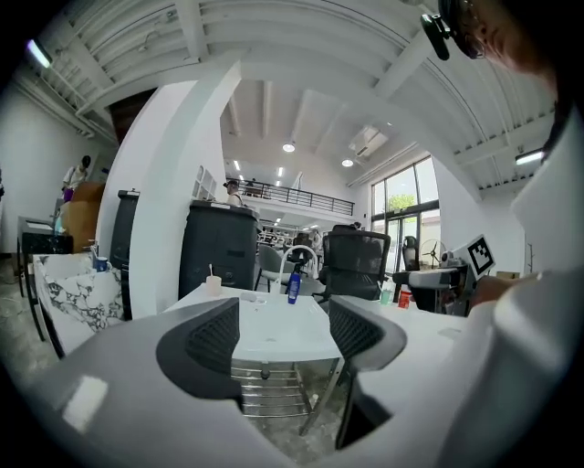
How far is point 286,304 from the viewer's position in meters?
0.721

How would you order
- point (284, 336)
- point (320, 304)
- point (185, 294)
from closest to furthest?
point (284, 336) → point (185, 294) → point (320, 304)

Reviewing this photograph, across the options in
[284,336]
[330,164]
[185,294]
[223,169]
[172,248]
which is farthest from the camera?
[330,164]

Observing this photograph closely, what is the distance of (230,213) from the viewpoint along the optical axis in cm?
90.4

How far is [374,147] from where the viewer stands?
4875 millimetres

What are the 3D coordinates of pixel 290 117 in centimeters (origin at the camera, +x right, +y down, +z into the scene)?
(8.0, -503.0, 498.4)

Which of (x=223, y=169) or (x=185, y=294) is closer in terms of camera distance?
(x=185, y=294)

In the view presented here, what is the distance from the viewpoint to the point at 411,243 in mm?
1574

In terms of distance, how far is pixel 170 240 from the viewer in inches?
24.91

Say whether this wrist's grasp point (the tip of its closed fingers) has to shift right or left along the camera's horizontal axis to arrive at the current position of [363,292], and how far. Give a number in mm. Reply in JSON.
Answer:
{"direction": "right", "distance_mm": 596}

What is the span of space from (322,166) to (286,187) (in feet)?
7.623

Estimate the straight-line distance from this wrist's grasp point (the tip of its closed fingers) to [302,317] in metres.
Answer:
0.602

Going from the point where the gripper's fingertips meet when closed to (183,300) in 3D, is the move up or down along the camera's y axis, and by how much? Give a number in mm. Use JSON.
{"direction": "down", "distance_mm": 253}

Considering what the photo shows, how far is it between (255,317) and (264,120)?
7071 mm

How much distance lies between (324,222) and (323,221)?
0.330 ft

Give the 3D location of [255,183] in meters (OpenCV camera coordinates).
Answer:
(-1.684, -2.468, 6.551)

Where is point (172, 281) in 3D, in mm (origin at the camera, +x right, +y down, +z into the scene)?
(-709, 294, 664)

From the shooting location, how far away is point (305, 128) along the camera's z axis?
5.307m

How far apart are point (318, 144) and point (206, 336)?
7699mm

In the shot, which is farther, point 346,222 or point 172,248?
point 346,222

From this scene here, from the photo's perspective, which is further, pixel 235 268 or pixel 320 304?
pixel 320 304

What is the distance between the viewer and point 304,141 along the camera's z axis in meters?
6.091

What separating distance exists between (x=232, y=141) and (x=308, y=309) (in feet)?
24.690

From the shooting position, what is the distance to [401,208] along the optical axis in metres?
4.650

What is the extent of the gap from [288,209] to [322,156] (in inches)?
137.24

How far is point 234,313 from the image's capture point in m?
0.099

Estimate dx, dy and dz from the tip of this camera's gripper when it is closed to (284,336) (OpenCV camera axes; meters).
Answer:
(-0.025, 0.331, 0.327)
